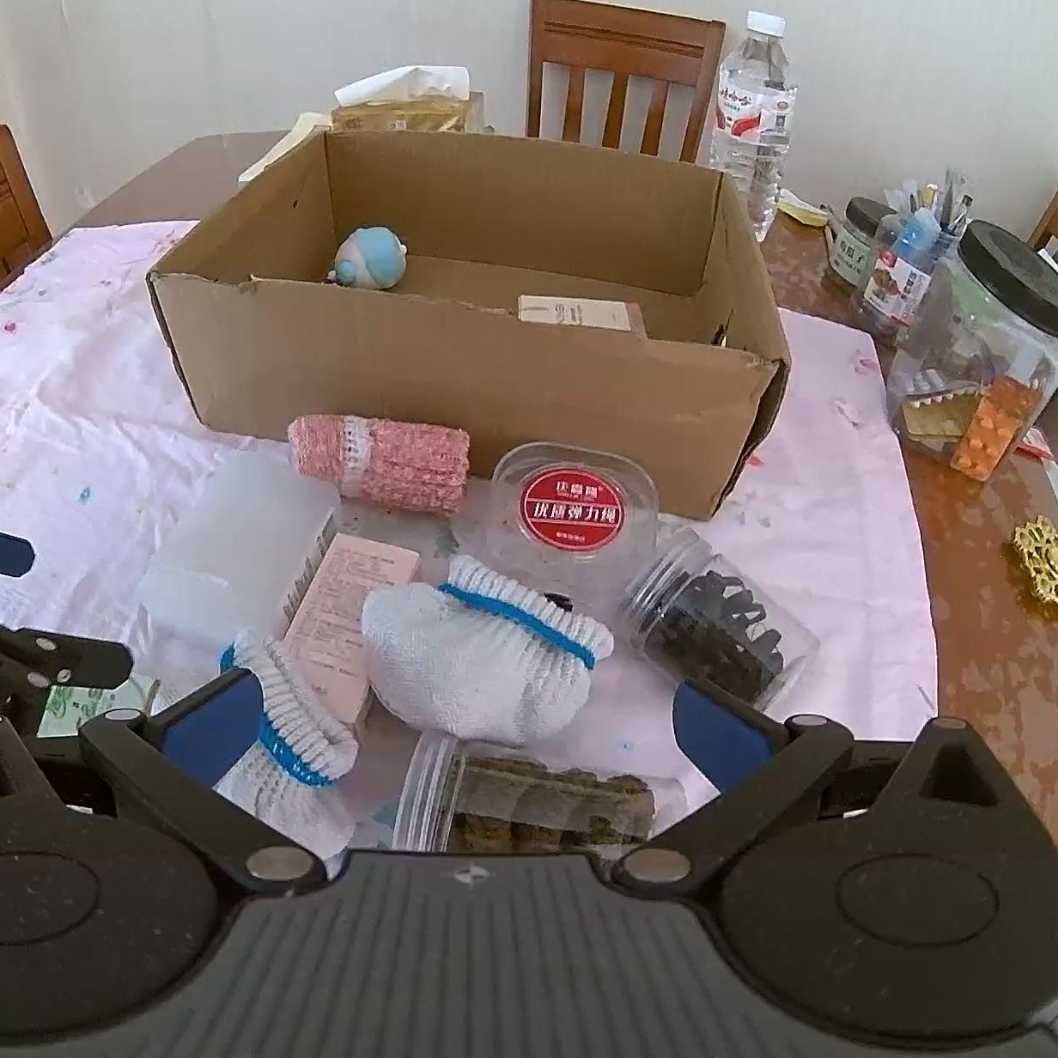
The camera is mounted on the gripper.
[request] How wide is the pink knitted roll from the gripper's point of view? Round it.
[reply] 4 cm
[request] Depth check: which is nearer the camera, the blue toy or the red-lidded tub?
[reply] The red-lidded tub
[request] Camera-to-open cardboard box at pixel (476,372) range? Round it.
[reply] 26 cm
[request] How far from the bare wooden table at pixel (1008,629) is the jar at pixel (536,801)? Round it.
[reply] 30 cm
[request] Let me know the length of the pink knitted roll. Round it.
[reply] 8 cm
